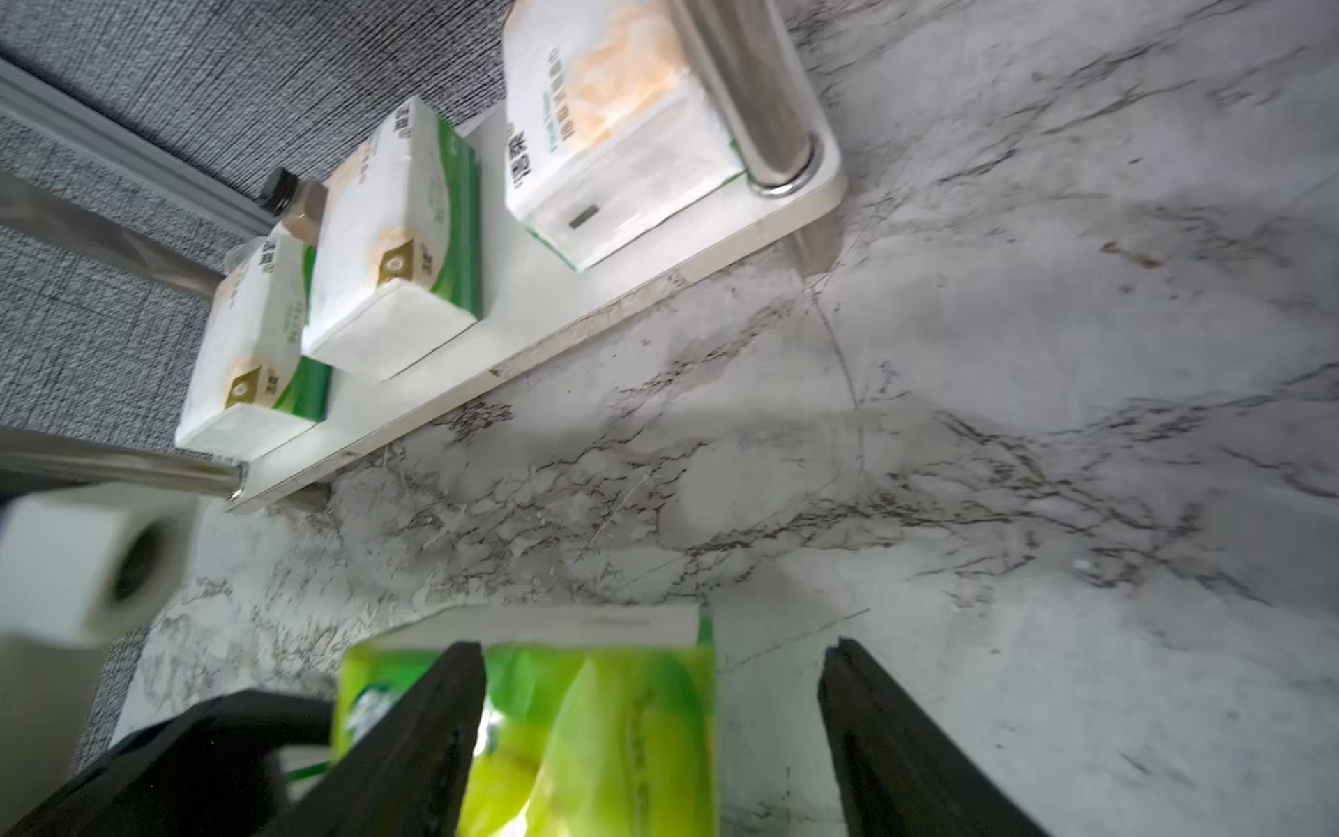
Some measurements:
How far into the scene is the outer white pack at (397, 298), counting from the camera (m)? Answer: 0.241
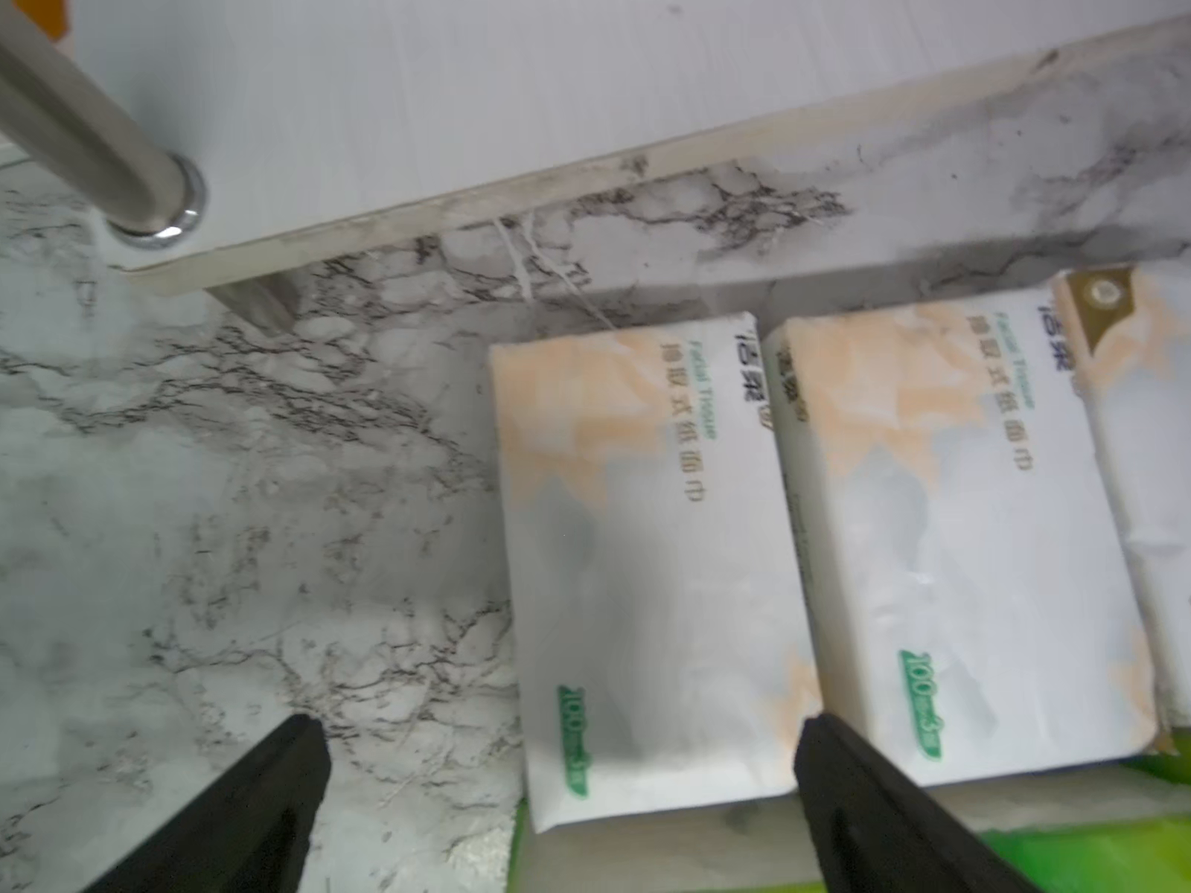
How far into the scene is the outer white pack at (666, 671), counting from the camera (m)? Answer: 0.136
